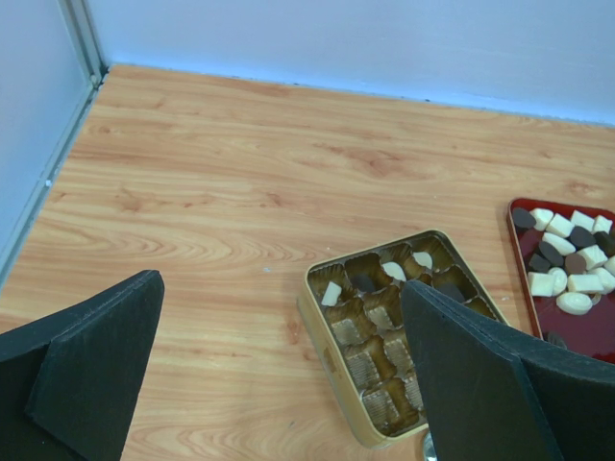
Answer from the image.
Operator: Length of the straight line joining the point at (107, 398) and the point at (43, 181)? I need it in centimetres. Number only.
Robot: 55.5
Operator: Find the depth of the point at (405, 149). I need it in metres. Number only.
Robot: 0.641
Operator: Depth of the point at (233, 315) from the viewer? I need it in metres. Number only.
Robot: 0.456
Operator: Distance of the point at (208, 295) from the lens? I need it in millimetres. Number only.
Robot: 464
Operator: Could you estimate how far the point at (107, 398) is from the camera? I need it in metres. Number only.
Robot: 0.101
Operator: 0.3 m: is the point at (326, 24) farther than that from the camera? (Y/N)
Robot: Y.
